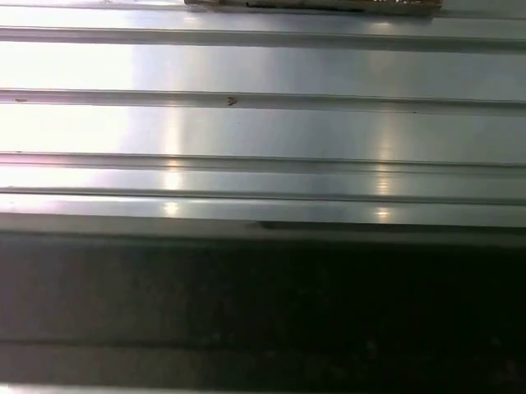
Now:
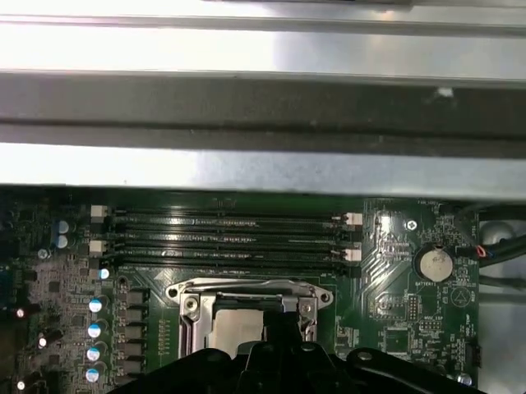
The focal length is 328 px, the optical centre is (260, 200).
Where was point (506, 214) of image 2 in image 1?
out of view
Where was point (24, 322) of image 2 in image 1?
out of view
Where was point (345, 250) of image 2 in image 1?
hidden
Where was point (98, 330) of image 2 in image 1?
out of view
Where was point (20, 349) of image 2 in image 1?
out of view
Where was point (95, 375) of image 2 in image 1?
out of view
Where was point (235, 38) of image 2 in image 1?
[224, 56]
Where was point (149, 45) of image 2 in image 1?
[124, 64]
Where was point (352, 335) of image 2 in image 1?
out of view
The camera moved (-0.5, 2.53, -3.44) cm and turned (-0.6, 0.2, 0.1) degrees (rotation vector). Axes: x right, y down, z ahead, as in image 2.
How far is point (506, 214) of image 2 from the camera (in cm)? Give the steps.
Match in image 1: out of view, so can't triangulate
Depth ≈ 21.6 cm
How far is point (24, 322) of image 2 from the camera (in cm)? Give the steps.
Match in image 1: out of view, so can't triangulate
Depth ≈ 19.7 cm
